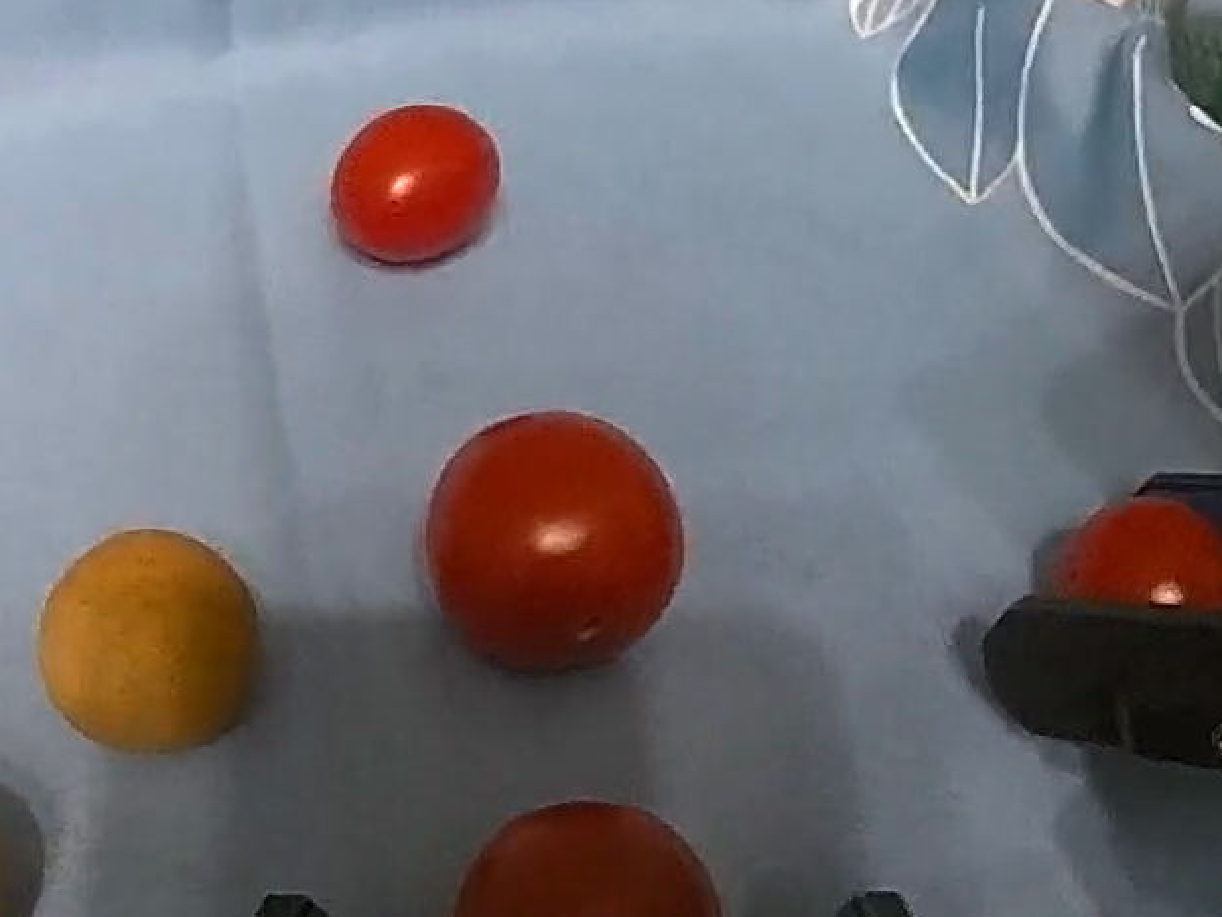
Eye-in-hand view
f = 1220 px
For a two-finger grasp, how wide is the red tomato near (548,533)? approx. 30 mm
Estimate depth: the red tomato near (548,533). approx. 136 mm
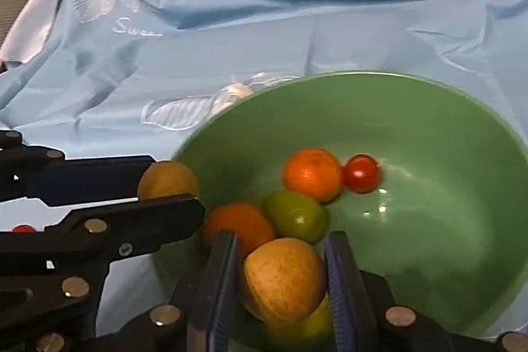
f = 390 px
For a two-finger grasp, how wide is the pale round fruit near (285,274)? approx. 23 mm
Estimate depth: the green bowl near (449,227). approx. 235 mm
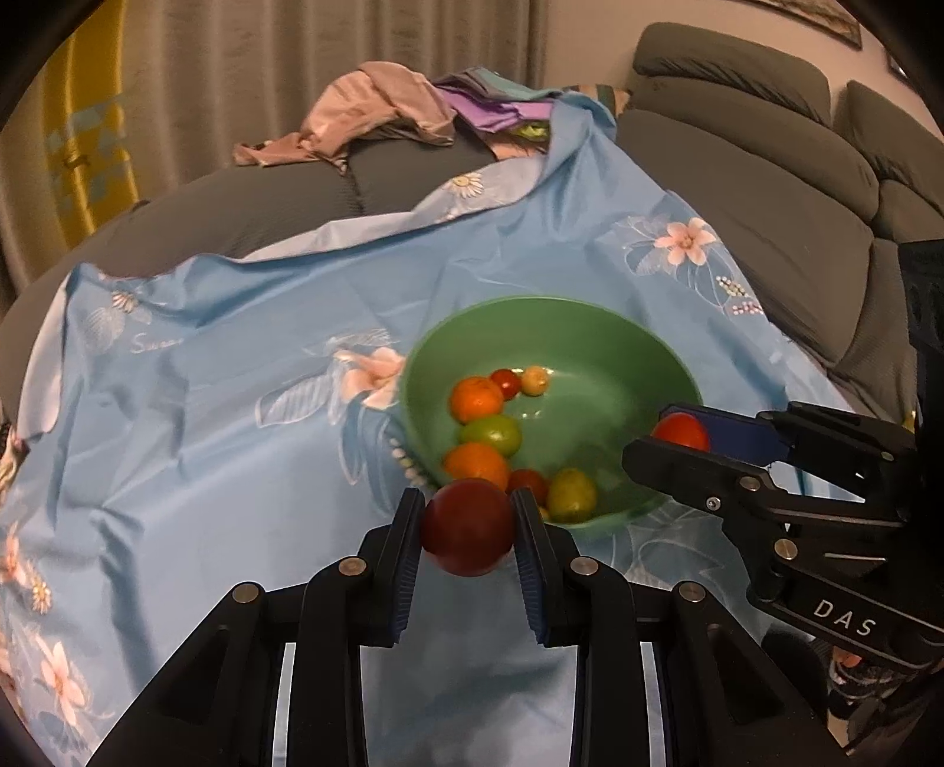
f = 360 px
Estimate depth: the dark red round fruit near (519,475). approx. 237 mm
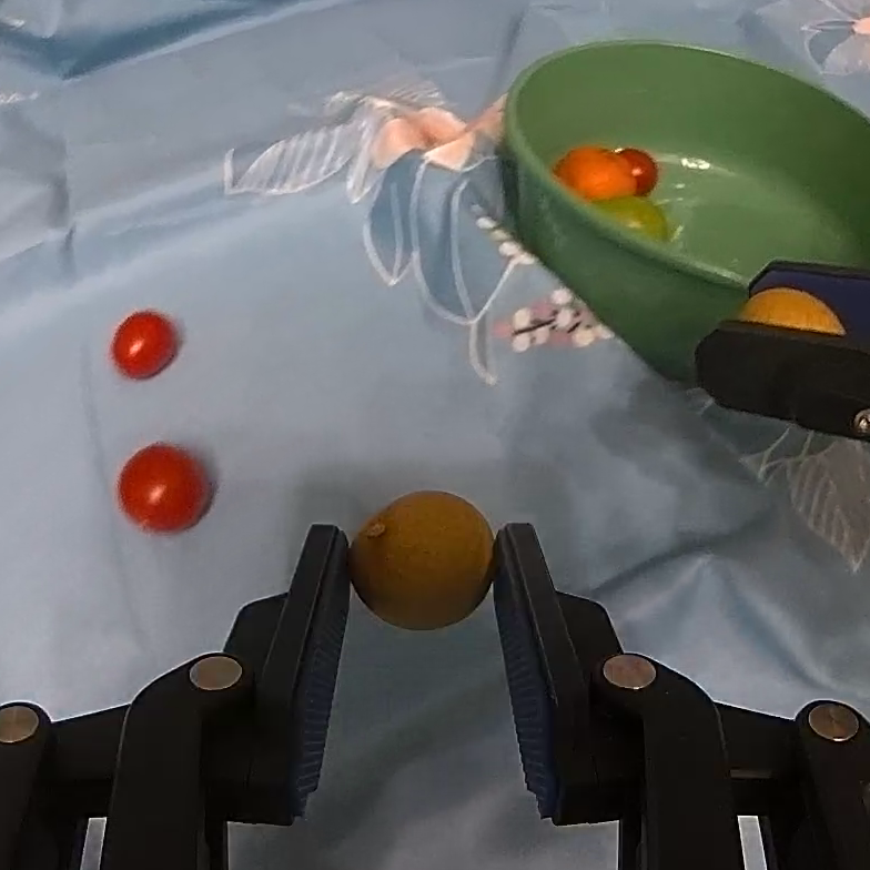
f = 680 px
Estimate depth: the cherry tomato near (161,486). approx. 211 mm
